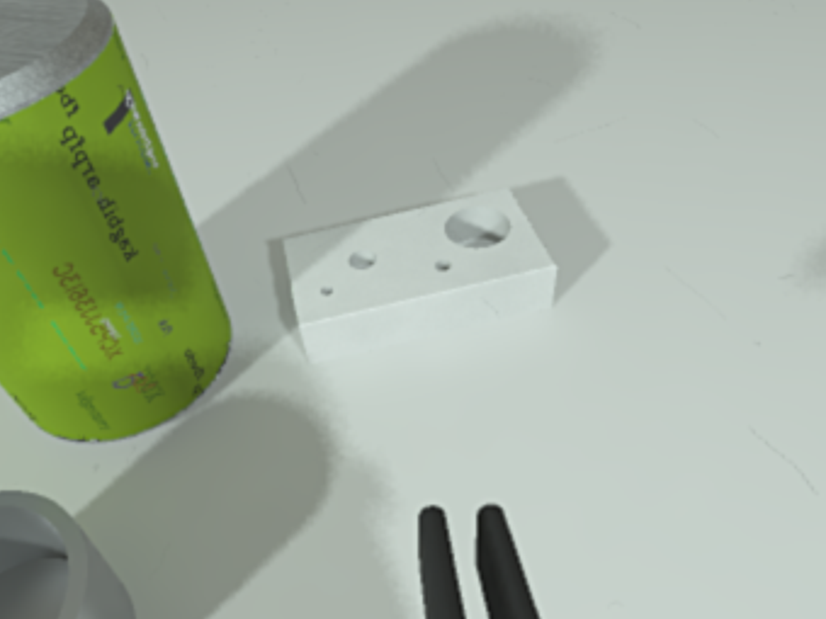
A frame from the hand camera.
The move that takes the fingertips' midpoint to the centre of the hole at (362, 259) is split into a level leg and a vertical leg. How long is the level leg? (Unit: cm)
14 centimeters.
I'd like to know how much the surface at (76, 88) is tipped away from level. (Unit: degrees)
88°.
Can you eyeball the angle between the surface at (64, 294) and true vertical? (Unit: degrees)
0°.
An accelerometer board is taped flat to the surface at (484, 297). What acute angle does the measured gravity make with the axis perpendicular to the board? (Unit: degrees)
89°.
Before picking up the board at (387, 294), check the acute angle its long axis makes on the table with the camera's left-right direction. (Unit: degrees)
15°.
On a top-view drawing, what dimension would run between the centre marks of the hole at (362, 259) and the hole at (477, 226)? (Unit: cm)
4 centimeters.
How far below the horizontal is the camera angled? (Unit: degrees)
45°.
